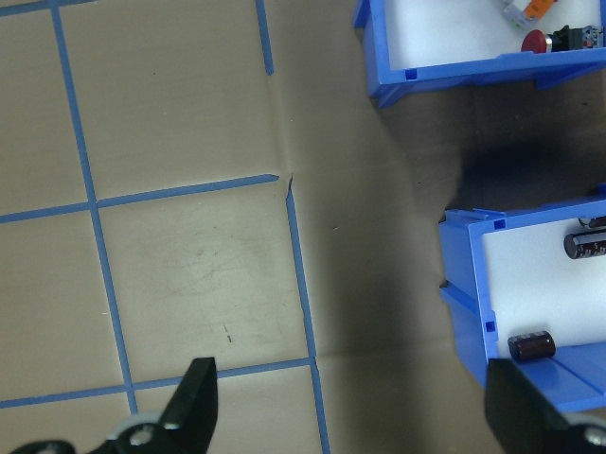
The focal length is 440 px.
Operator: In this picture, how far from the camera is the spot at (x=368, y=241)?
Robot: Approximately 54.4 cm.
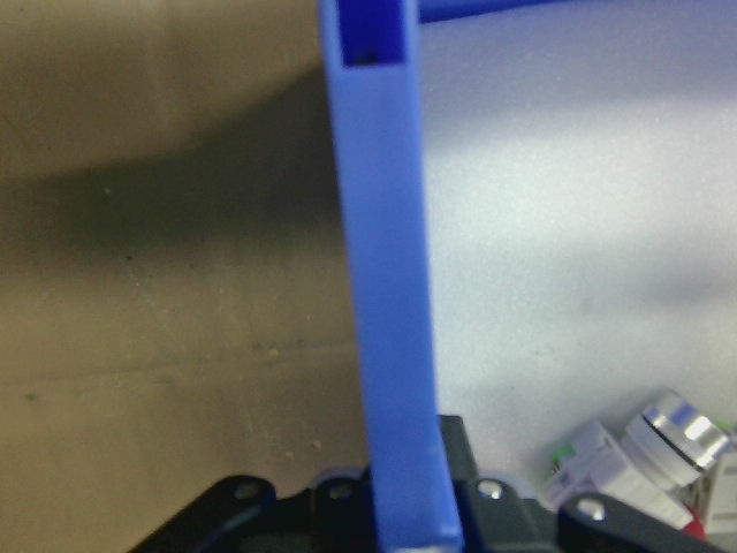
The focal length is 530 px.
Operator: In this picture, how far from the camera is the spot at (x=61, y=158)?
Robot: Approximately 20.2 cm.
